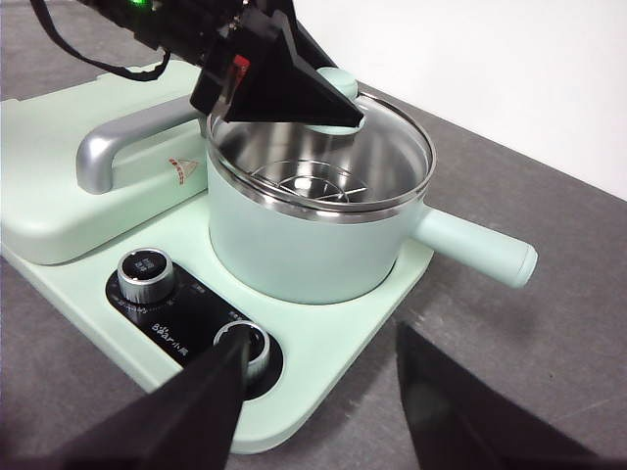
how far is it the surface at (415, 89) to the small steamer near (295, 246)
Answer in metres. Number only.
0.500
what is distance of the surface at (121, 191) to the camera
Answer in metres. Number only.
0.313
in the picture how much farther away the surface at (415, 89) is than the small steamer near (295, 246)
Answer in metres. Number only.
0.413
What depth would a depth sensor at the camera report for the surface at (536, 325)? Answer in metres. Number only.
0.403
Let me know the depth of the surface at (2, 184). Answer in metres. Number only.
0.301
